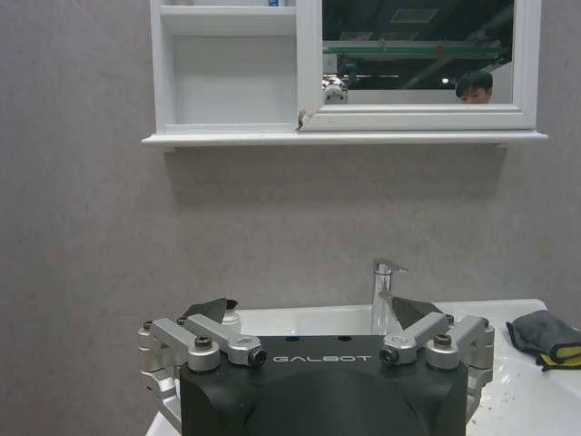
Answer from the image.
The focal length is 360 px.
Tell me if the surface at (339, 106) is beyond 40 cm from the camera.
Yes
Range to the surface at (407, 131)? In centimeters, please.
69.7
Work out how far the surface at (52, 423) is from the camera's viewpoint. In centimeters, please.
82.5
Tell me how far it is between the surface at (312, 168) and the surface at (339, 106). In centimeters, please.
15.9
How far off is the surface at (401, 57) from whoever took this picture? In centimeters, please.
71.7
